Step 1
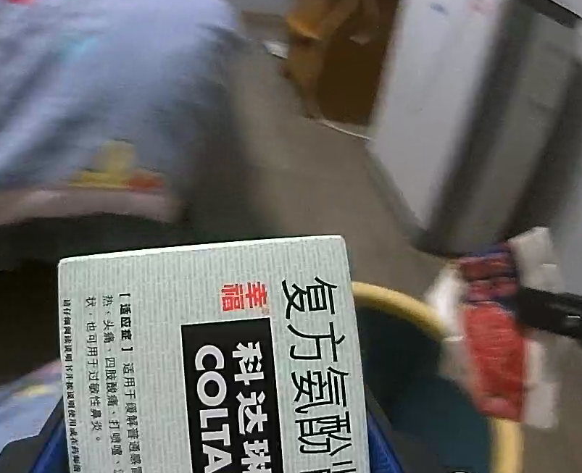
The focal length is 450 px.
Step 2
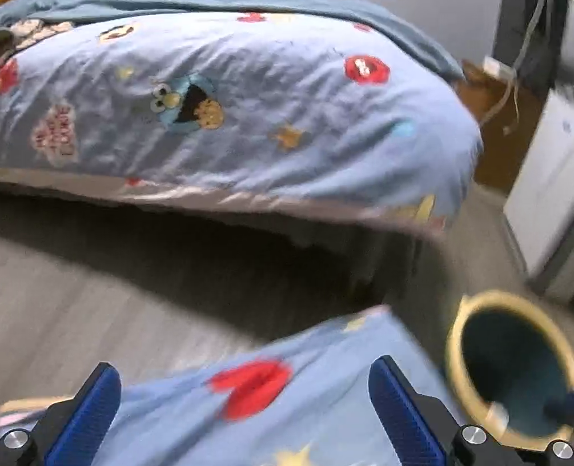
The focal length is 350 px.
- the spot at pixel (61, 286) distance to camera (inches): 27.4
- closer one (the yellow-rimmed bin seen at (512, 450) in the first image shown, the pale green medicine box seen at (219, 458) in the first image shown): pale green medicine box
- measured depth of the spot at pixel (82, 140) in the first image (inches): 12.5
